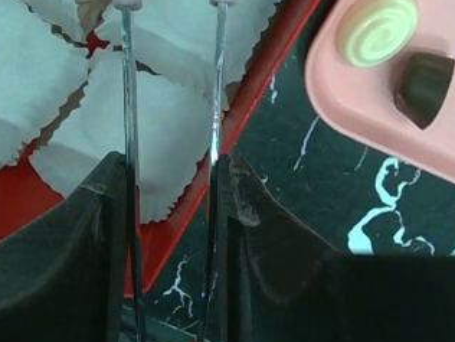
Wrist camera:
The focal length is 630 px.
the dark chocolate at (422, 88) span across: 2 centimetres
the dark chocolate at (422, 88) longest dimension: 3 centimetres
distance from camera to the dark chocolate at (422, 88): 25 centimetres
